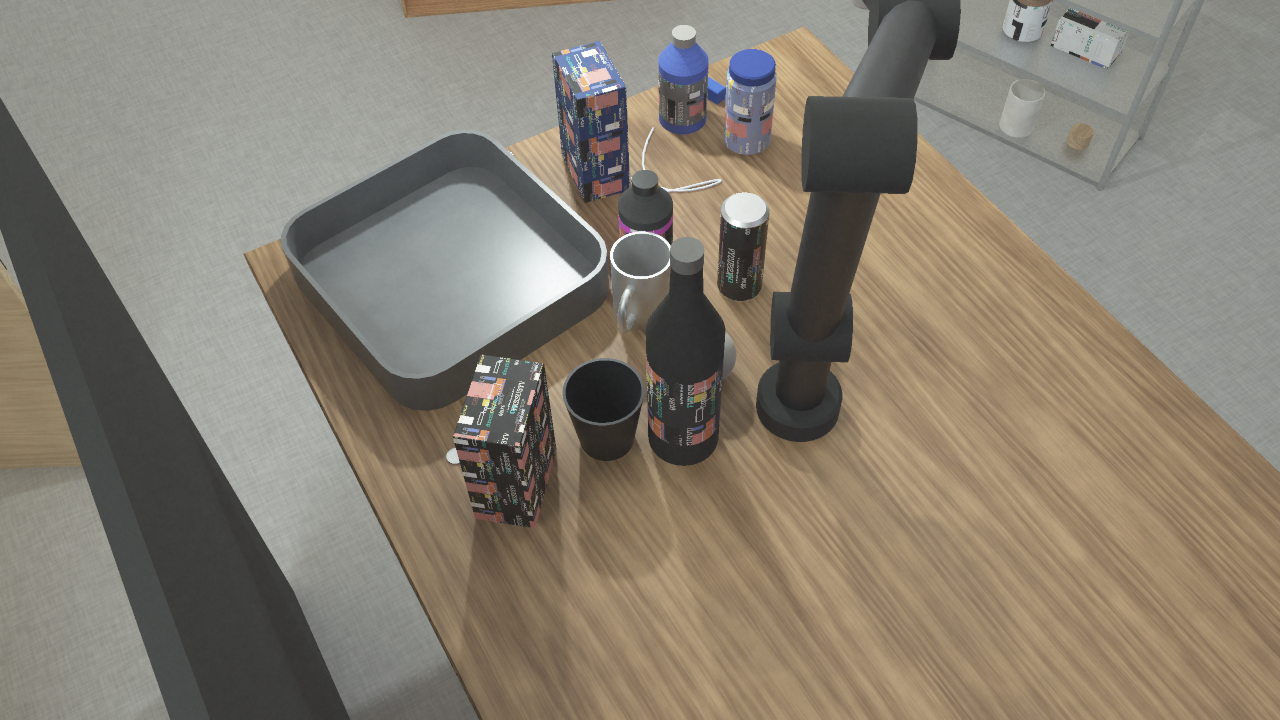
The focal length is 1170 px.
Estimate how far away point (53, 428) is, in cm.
209.8
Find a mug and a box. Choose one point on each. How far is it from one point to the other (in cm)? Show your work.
Mug: pixel (635, 290), depth ≈ 129.4 cm
Box: pixel (592, 120), depth ≈ 136.8 cm
Offset in the image plane ≈ 21.0 cm
Depth offset = 136.8 − 129.4 = 7.4 cm
Total distance = √(offset in the image plane² + depth offset²) = √(21.0² + 7.4²) = 22.3 cm
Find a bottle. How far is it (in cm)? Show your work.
Location: (683, 83)
Opposite edges: (684, 25), (684, 133)
Size in pixels = 133 − 25 = 108 px
True size ≈ 14.4 cm
Depth = focal length × true size / size in pixels = 1170 × 14.4 / 108 = 156.0 cm
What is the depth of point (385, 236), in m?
1.440
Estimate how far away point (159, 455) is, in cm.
104.0
